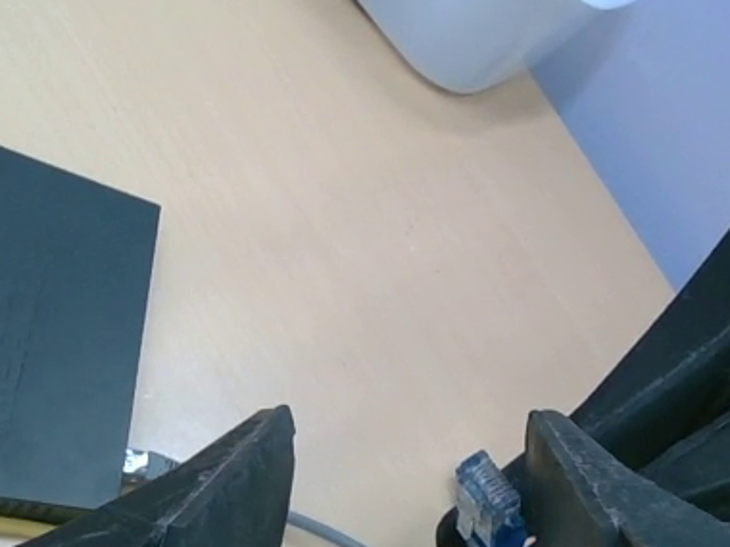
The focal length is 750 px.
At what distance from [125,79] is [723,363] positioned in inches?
15.02

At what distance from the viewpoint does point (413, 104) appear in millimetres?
616

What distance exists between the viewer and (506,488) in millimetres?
150

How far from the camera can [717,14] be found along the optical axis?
27.15 inches

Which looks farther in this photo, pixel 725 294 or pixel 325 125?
pixel 325 125

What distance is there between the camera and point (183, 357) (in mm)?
374

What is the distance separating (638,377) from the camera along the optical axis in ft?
0.53

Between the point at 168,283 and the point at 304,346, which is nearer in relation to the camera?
the point at 168,283

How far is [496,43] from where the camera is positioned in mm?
597

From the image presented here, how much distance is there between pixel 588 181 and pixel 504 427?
345 millimetres

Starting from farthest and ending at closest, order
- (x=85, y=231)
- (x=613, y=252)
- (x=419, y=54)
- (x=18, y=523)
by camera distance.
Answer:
1. (x=613, y=252)
2. (x=419, y=54)
3. (x=85, y=231)
4. (x=18, y=523)

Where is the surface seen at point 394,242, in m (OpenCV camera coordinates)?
(0.021, -0.020, 0.513)

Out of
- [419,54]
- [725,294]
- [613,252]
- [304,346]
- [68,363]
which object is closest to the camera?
[725,294]

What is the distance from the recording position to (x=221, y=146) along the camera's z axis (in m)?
0.47

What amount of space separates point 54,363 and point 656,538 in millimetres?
279

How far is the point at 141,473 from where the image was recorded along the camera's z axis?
31.5 centimetres

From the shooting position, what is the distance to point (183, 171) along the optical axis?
1.436 feet

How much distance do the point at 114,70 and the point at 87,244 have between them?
0.14 meters

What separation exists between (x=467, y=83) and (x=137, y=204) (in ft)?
1.16

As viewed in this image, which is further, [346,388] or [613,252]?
[613,252]

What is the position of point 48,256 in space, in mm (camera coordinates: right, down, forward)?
(-133, -7, 335)

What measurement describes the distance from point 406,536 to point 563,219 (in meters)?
0.37

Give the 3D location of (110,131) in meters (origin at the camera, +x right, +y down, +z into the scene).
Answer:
(-0.135, -0.075, 0.423)
